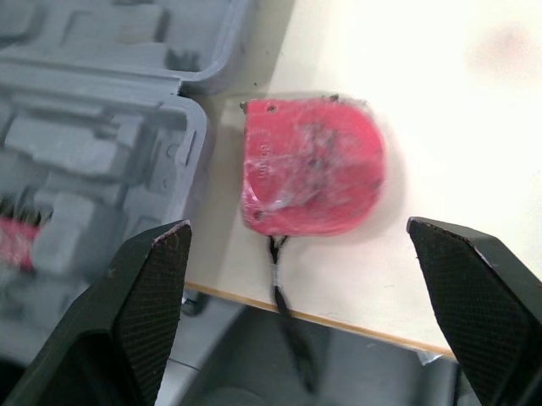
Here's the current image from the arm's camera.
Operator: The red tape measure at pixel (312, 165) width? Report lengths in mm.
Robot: 63
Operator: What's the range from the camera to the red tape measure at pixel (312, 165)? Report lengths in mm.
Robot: 146
